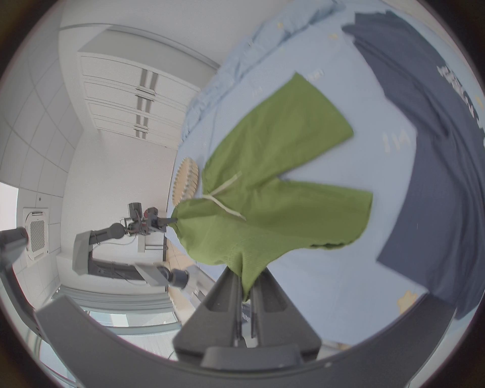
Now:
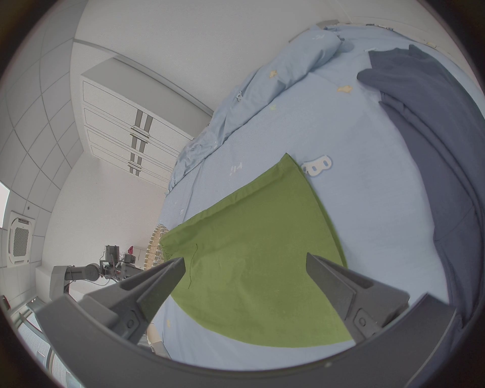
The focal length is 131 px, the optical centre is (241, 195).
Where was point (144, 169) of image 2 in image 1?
[151, 130]
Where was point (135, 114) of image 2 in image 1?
[139, 74]
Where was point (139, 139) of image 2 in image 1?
[144, 99]
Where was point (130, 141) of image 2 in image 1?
[135, 102]
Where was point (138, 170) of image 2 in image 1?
[144, 132]
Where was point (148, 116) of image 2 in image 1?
[154, 73]
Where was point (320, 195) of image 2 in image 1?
[318, 87]
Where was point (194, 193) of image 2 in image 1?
[216, 124]
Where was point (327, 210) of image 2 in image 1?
[322, 92]
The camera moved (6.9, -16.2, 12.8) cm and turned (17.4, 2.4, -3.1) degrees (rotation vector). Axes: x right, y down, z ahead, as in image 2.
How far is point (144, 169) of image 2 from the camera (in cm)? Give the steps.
Same point in image 1: (151, 130)
Lens distortion: too large to triangulate
Estimated depth ≈ 180.7 cm
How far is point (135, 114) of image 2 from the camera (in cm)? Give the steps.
Same point in image 1: (139, 74)
Lens distortion: too large to triangulate
Estimated depth ≈ 95.3 cm
